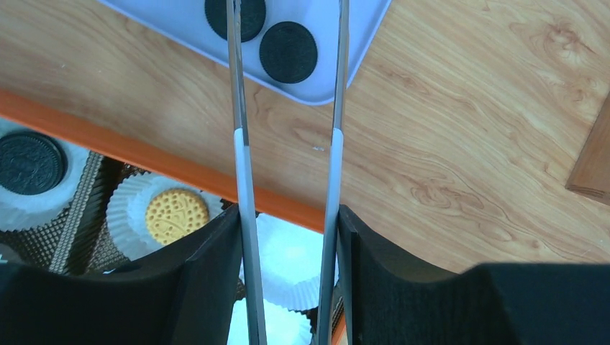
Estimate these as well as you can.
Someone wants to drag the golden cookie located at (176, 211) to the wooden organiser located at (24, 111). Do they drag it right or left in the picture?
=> Left
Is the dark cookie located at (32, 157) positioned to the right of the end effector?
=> No
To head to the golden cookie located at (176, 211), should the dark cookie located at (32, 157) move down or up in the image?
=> Down
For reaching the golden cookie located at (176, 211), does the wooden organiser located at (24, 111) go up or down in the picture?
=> Down
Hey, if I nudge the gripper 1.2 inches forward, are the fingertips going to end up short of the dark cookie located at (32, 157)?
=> Yes
